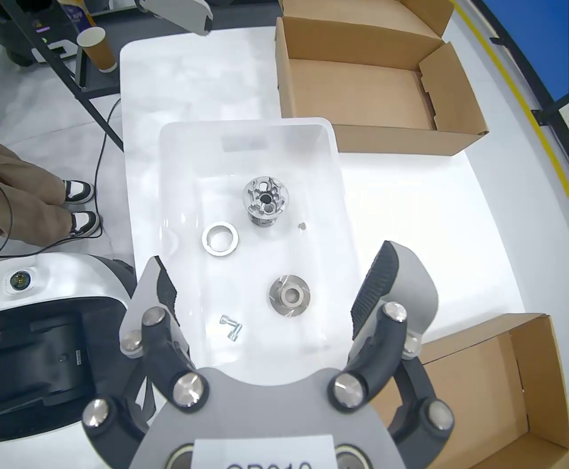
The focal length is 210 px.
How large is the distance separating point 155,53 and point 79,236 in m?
0.62

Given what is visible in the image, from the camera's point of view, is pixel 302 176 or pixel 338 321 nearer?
pixel 338 321

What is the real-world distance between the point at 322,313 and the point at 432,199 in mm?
263

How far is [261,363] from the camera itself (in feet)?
0.85

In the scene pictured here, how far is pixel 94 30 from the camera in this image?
0.53 metres

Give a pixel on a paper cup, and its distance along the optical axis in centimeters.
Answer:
(96, 48), 51.9 centimeters

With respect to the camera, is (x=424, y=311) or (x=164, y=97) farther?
(x=164, y=97)

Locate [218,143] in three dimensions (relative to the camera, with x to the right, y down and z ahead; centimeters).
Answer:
(-7.9, -11.0, 27.1)

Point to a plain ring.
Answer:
[219, 238]

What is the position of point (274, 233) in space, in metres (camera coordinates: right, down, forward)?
(-0.009, 0.006, 0.306)

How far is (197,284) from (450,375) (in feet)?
1.20

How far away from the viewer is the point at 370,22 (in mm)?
359

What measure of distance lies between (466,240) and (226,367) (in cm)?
40.1

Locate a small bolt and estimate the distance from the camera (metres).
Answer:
(234, 335), 0.266 metres

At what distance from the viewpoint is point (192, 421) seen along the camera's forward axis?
1.97 inches

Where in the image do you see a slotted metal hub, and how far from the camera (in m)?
[265, 200], 0.263 m

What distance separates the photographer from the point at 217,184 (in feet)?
1.04

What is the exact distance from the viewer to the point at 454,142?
0.34m

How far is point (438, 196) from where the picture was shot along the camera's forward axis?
1.144ft

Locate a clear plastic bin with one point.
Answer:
[250,127]

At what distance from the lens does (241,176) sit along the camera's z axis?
323mm

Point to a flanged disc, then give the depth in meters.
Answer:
(289, 295), 0.278 meters

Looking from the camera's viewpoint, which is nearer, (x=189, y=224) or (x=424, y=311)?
(x=424, y=311)
